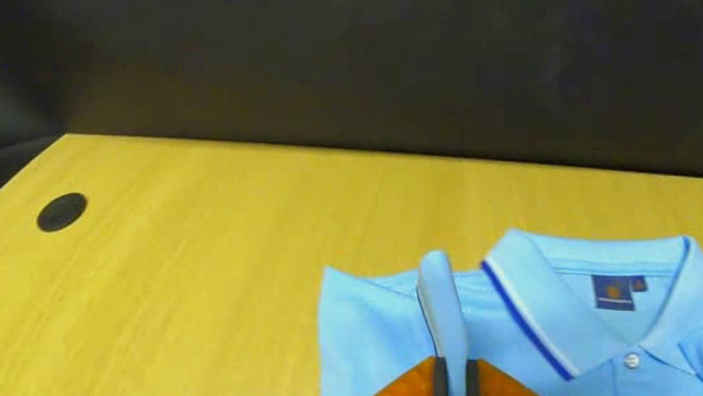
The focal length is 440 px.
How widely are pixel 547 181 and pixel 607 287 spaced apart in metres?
0.12

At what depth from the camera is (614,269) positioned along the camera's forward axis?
0.22 metres

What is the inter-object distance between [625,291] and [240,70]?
0.32m

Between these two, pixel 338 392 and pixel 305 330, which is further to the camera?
pixel 305 330

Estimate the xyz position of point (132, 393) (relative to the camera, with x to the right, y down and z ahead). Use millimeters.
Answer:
(-122, 112, 184)

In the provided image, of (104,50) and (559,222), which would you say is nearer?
(559,222)

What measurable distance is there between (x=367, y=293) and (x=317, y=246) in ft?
0.19

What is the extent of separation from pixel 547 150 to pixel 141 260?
314mm

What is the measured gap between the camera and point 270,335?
214mm

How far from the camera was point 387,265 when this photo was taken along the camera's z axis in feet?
0.81

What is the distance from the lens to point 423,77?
0.29 metres

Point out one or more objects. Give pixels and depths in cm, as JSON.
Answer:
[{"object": "light blue polo shirt", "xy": [637, 370], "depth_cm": 16.1}, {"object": "wooden table", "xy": [166, 304], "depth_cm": 23.2}]

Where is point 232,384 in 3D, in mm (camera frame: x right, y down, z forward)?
(-64, 102, 190)

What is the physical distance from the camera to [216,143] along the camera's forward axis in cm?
37.1

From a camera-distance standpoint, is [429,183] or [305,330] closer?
[305,330]

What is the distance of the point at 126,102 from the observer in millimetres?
361

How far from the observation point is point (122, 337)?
213 mm

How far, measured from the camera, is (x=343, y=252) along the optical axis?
260mm
